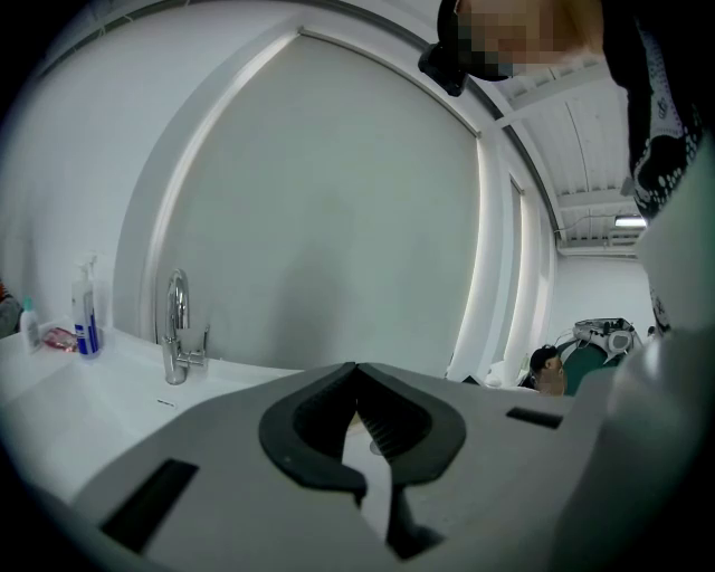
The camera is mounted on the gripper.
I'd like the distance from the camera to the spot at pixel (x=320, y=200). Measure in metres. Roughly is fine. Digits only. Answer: 0.58
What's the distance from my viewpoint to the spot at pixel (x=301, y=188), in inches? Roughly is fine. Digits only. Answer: 22
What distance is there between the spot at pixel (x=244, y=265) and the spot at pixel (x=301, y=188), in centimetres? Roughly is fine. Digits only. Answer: 34
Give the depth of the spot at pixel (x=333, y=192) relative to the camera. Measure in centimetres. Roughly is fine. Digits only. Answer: 59
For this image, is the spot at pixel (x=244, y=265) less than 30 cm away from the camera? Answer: no
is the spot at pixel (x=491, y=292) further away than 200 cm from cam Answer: no
